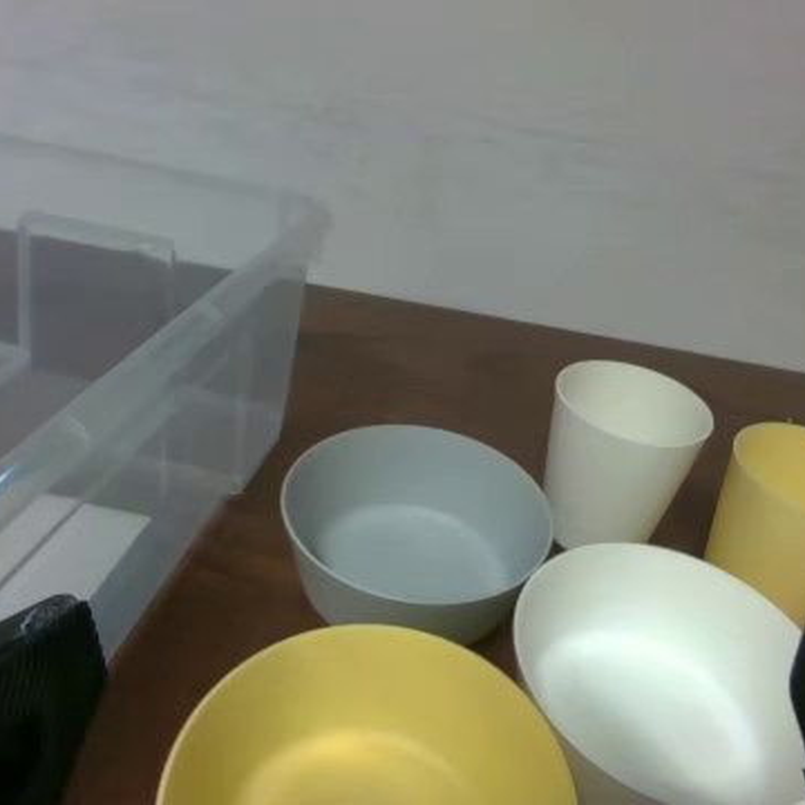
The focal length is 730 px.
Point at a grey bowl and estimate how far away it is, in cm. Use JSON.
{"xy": [414, 510], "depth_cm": 38.0}
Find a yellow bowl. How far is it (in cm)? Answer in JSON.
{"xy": [365, 716], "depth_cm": 26.2}
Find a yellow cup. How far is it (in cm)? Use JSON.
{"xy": [788, 544], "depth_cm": 30.3}
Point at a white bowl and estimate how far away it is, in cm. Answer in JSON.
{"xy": [654, 640], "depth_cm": 31.9}
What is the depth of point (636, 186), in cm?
55.5
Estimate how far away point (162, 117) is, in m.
0.565
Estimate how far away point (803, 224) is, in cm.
55.6
